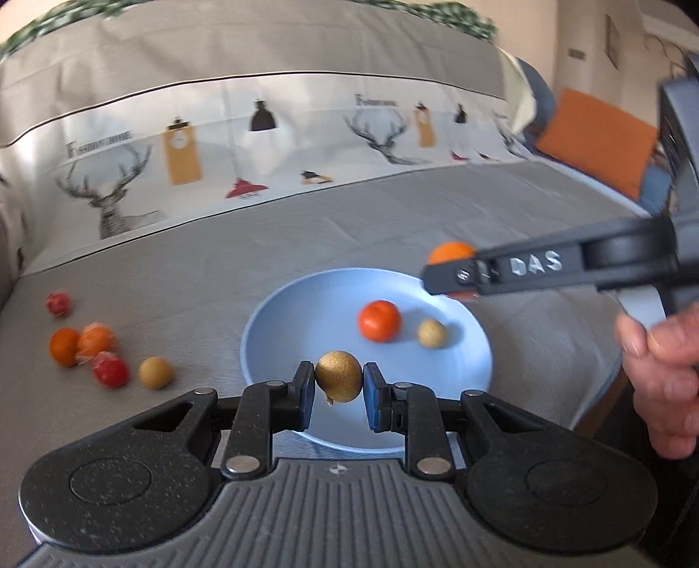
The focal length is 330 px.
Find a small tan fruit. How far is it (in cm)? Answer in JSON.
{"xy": [431, 333], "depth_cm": 26.8}
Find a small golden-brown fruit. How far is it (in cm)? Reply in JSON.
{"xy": [340, 381], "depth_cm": 13.7}
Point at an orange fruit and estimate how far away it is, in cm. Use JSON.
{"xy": [379, 320], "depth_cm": 27.0}
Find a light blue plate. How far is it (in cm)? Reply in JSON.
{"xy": [280, 323], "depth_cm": 28.1}
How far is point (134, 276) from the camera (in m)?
0.352
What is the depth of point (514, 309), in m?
0.323
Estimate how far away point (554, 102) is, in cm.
109.7
